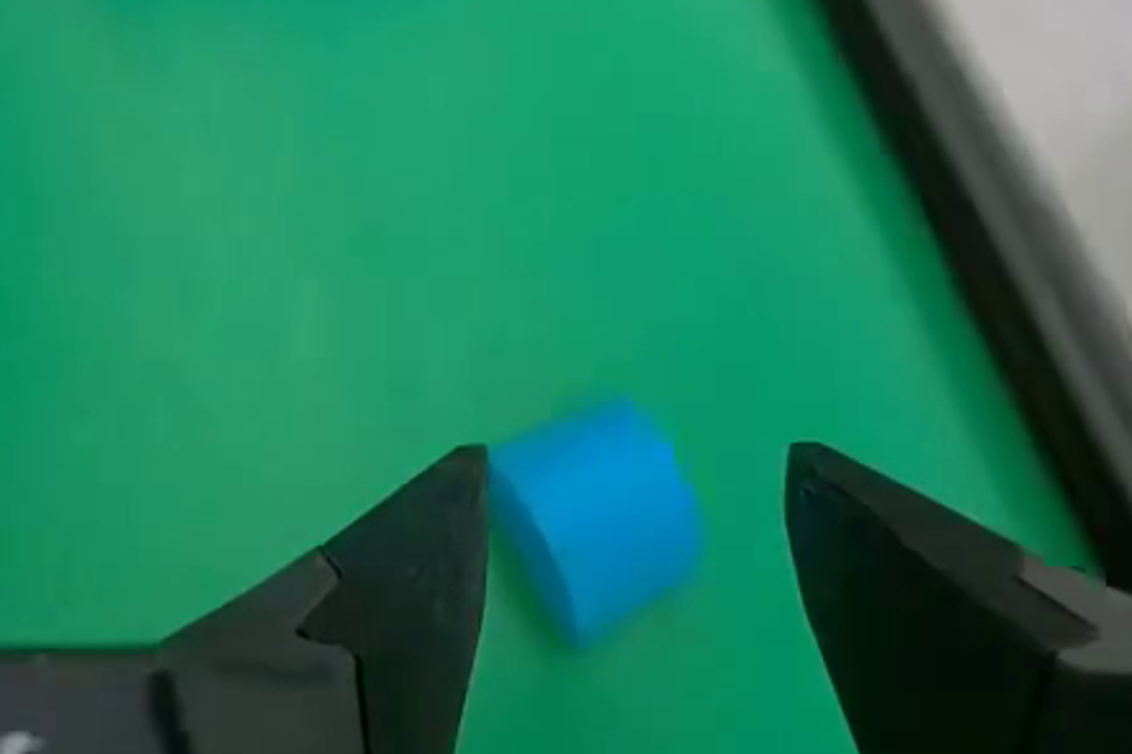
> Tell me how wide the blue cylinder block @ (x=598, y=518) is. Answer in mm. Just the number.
35
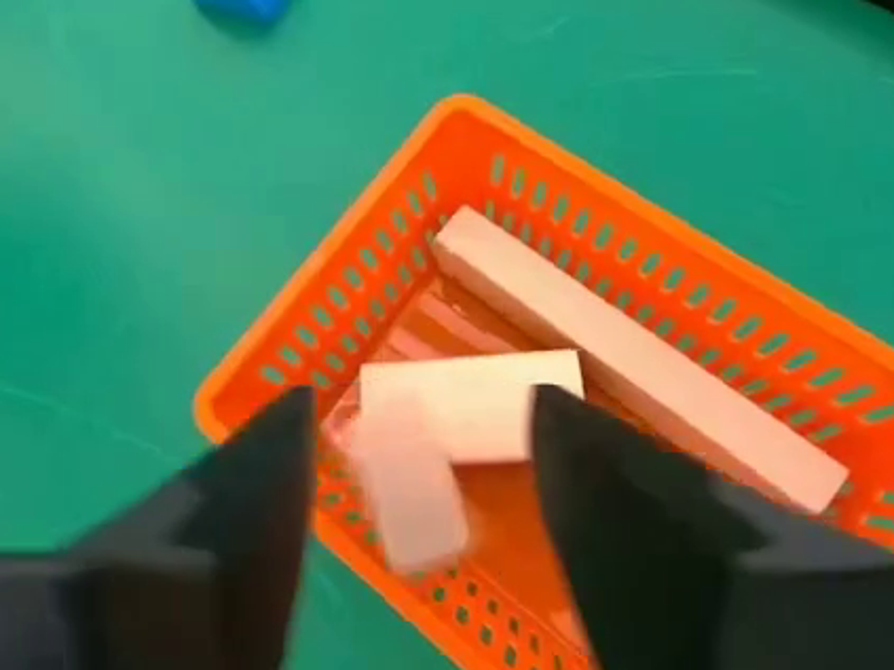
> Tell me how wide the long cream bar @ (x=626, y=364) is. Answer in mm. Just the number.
20
